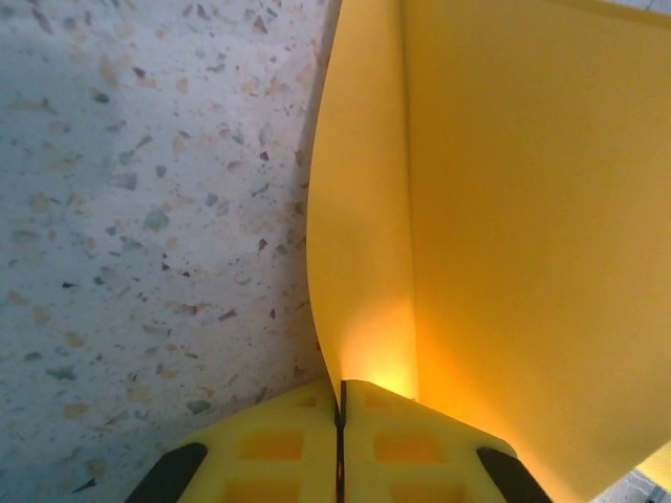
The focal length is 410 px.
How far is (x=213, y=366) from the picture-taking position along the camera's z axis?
7.4cm

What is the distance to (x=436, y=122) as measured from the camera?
0.083m

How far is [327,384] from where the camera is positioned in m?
0.086

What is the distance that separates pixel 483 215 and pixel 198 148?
5.5cm

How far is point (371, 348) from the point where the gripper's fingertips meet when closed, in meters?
0.014

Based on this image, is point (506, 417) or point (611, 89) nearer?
point (611, 89)

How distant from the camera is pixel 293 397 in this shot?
0.079m

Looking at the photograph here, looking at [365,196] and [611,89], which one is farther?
[365,196]

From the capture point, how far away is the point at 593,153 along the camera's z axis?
0.214 ft

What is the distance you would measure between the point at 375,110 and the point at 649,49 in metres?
0.043

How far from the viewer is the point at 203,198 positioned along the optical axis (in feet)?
0.216

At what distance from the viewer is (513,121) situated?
0.072 metres

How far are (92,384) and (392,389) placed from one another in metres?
0.066

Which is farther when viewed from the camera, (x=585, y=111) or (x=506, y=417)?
(x=506, y=417)

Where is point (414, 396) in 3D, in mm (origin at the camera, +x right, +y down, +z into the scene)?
(21, 39, 109)

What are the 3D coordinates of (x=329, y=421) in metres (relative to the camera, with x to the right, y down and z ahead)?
(-0.001, 0.029, 0.070)

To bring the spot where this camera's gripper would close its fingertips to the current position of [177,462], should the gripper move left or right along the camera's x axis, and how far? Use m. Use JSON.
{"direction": "left", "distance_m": 0.024}

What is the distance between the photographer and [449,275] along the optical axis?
0.301 feet

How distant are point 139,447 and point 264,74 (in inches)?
2.61

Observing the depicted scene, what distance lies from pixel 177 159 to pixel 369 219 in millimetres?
40

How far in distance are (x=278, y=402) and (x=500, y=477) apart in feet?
0.132

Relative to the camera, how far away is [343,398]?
0.078 meters

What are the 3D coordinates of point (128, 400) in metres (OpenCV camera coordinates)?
(-0.034, 0.024, 0.066)

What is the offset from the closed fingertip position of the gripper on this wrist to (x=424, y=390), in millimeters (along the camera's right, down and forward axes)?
(22, 3, 15)
